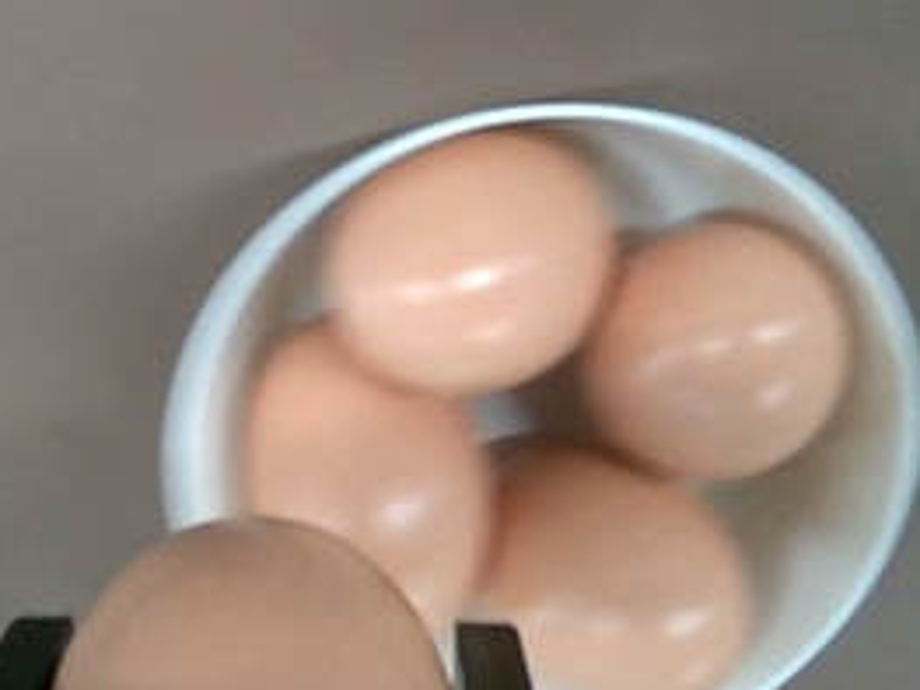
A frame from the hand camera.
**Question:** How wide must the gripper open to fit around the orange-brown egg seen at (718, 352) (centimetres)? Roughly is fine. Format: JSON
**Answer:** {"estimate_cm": 4}

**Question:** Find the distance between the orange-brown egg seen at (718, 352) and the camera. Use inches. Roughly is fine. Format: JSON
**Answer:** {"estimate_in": 8}

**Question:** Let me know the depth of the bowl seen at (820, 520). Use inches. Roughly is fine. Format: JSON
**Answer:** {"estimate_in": 9}

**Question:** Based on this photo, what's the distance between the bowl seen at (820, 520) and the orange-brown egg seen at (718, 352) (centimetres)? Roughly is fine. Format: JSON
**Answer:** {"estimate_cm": 4}

